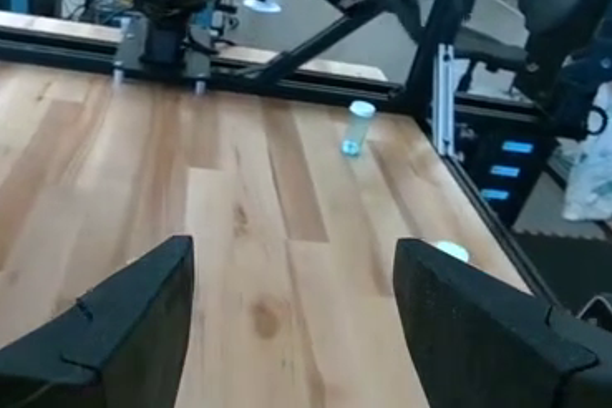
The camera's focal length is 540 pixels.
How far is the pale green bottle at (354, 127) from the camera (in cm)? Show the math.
Actual size ≈ 6.6 cm
Edge pixels: (345, 153), (365, 102)
Apparent size = √((365 − 345)² + (153 − 102)²) = 55 px
Distance = focal length × actual size ÷ apparent size = 540 × 6.6 ÷ 55 = 64.8 cm
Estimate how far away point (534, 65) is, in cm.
224.1
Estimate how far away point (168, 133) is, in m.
0.617
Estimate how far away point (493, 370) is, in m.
0.072
